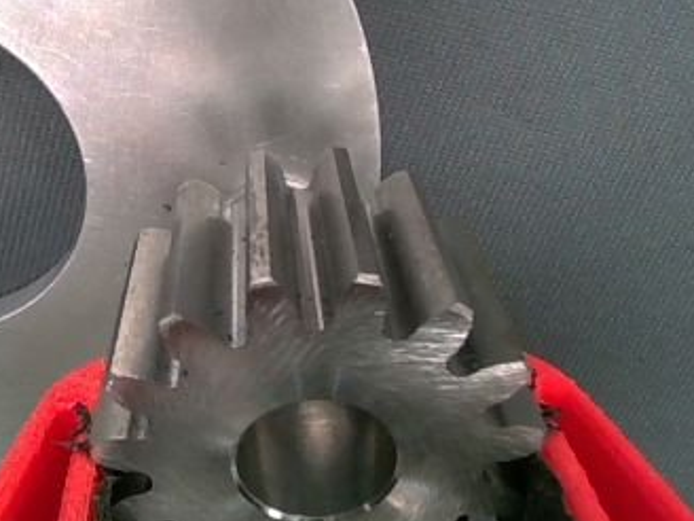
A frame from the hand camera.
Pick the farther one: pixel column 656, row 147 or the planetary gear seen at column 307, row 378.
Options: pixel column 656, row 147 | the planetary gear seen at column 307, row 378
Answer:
pixel column 656, row 147
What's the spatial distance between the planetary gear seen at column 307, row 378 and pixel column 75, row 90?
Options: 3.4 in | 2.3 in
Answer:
2.3 in
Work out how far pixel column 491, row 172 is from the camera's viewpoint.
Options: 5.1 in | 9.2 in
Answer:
5.1 in
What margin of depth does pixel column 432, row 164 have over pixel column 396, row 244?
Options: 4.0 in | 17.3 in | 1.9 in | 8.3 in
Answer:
1.9 in
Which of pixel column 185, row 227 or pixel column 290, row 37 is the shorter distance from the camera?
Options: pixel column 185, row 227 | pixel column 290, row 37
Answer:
pixel column 185, row 227
